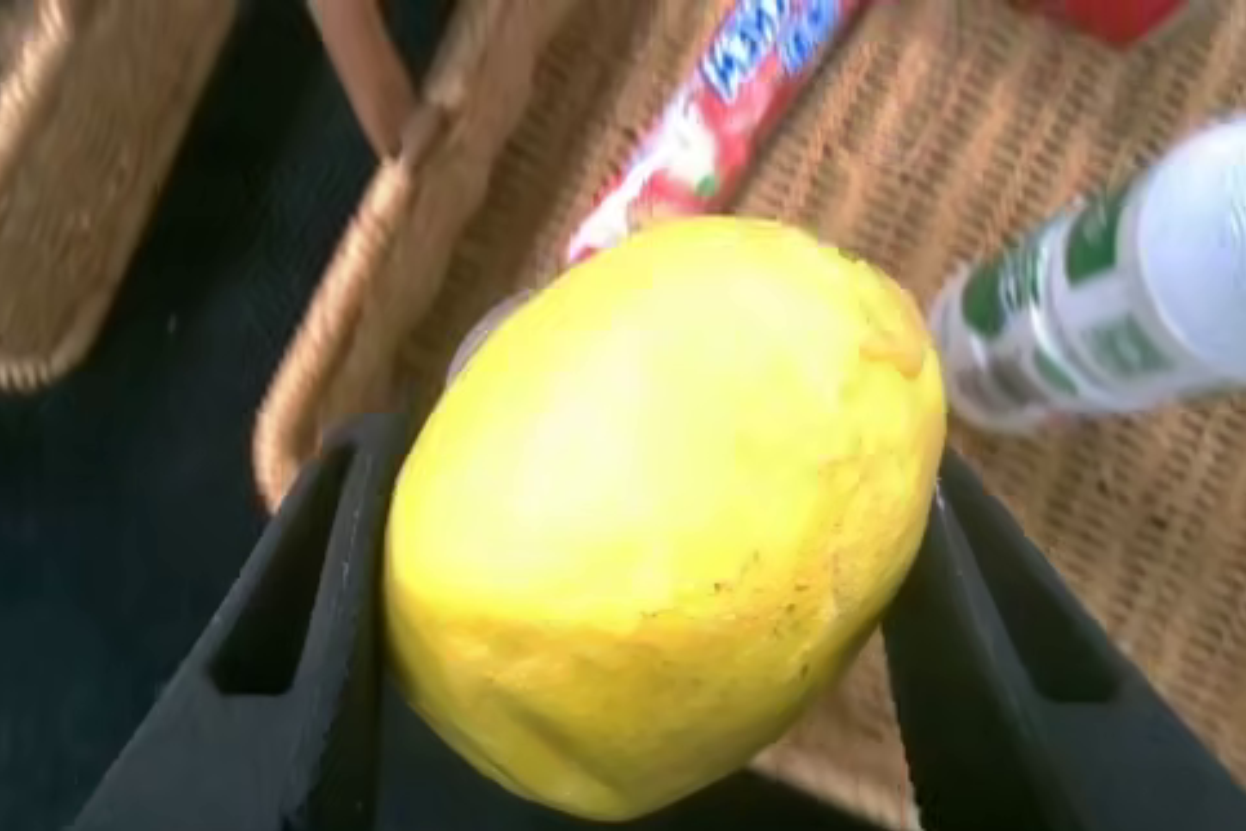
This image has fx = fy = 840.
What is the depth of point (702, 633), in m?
0.086
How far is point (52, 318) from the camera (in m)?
0.231
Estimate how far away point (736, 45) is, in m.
0.234
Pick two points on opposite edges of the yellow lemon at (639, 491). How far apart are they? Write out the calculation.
Actual size ≈ 5.7 cm
Edges: (467, 364), (855, 650)
Size in pixels = √((855 - 467)² + (650 - 364)²) = 482 px
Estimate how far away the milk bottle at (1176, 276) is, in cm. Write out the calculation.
Actual size ≈ 4.5 cm
Edges: (1154, 163), (1200, 393)
Size in pixels = √((1200 - 1154)² + (393 - 163)²) = 235 px
Distance from the camera = focal length · actual size / size in pixels = 840 · 4.5 / 235 = 16.1 cm
